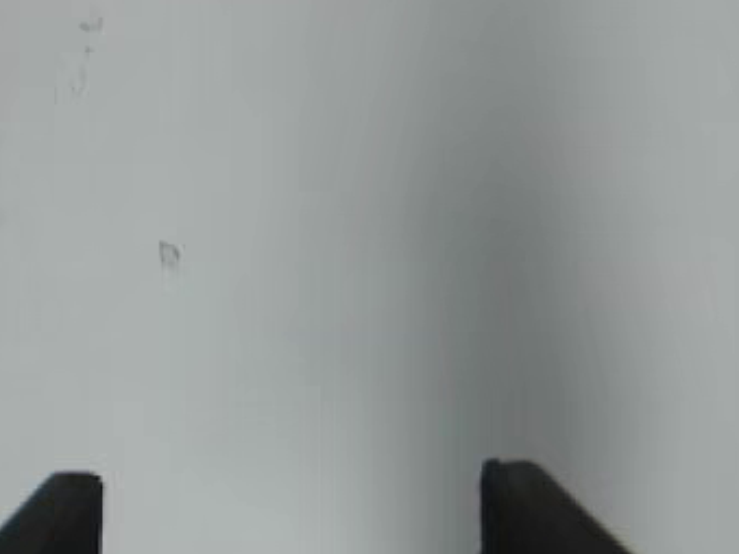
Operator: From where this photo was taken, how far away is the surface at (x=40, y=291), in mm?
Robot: 357
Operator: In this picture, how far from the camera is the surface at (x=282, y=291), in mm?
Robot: 358
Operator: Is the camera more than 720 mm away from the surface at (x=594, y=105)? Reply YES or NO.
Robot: NO
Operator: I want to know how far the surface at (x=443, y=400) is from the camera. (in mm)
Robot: 355
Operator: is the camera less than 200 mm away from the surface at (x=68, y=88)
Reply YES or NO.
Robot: NO
